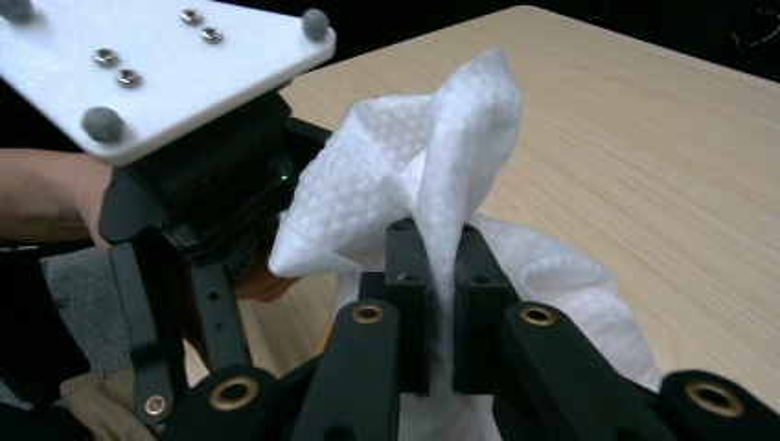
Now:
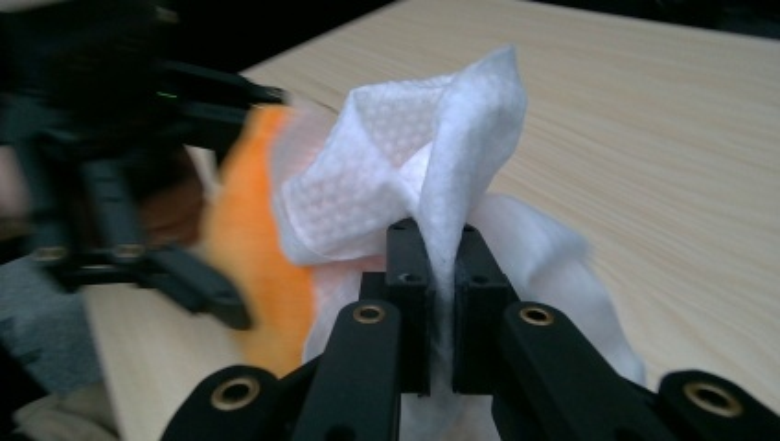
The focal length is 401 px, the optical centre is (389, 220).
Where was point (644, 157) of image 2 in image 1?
[771, 241]
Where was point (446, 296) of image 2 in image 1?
moved
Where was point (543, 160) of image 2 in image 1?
[650, 224]
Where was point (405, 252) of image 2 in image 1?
on the gripper
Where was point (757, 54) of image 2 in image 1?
out of view
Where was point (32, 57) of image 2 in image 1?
moved
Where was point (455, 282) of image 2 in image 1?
on the gripper
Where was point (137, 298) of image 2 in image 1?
hidden
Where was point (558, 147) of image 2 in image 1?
[667, 212]
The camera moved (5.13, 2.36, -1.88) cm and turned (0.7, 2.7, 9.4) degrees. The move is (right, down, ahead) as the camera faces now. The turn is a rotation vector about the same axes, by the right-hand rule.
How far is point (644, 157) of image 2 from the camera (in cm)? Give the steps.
Match in image 1: (771, 241)
Lens distortion: small
Without the rotation = (771, 241) rotated by (-0.7, -2.7, -9.4) degrees = (735, 186)
Parallax in x = 735 - 644 = 91 px
Pixels from centre = 735 - 389 = 346 px
Depth = (focal length * move right - pixels from centre * move ahead) / parallax = (401 * 5.13 - 346 * (-1.88)) / 91 = (2057.13 - (-650.48)) / 91 = 2707.61 / 91 = 29.8 cm
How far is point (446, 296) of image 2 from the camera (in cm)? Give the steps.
Match in image 1: it moved, so can't triangulate
Depth by eye ~ 8.5 cm
